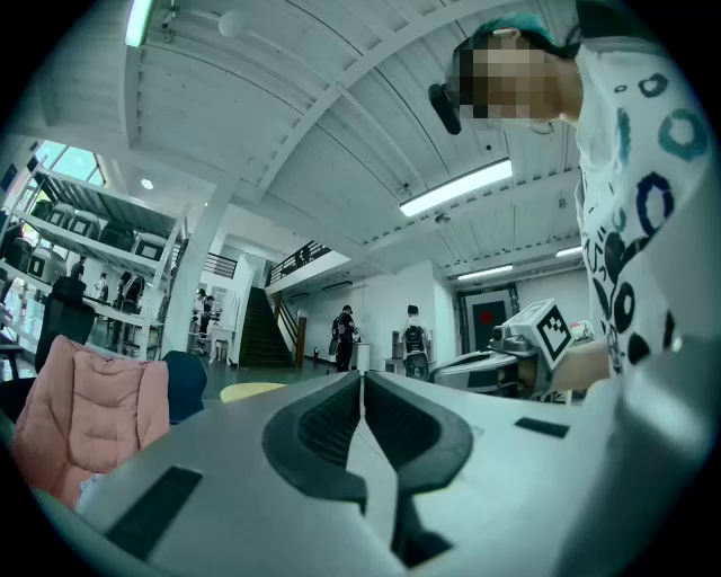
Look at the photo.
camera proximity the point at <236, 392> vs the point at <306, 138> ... The point at <236, 392>
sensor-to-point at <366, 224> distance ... 270 centimetres
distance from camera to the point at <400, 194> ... 203 centimetres
